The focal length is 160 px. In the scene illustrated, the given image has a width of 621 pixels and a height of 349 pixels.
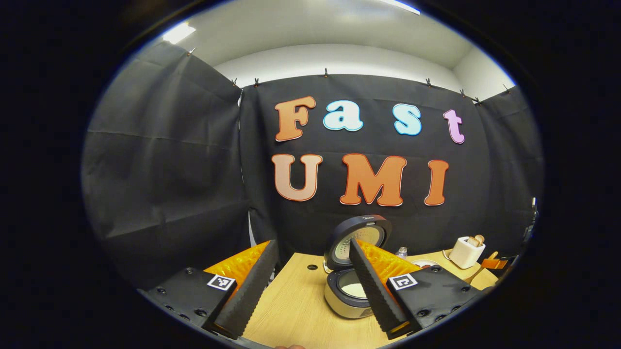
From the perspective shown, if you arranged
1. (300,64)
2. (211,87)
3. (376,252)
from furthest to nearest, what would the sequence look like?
(300,64) > (211,87) > (376,252)

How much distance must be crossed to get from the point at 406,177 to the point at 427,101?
24.80 inches

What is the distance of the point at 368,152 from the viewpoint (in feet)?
2.65

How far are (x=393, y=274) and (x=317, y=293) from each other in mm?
633

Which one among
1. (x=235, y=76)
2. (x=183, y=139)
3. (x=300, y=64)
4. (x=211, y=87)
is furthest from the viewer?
(x=235, y=76)

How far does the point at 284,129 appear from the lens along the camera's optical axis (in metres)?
0.93

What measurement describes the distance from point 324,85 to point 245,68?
81.0 cm

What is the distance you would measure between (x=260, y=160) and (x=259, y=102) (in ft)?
1.64

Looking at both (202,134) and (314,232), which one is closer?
(202,134)

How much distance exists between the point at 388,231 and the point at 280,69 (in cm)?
137.4

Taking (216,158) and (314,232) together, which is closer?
(216,158)

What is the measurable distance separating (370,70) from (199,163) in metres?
1.28

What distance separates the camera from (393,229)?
0.78 metres

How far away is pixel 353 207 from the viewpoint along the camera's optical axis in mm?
834

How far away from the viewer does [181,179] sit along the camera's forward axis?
0.52 meters

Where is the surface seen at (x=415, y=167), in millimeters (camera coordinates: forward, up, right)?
(744, 60, 601)

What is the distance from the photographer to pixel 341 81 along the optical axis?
834 mm

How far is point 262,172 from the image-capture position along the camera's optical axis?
1007 millimetres

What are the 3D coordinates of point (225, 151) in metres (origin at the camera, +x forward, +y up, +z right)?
(0.857, 0.176, -0.533)

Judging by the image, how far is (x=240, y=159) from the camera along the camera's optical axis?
3.291ft

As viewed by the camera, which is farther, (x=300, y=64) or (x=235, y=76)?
(x=235, y=76)

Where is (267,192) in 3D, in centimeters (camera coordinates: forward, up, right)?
(102.2, -12.1, -29.9)

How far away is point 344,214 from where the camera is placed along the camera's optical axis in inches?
33.52
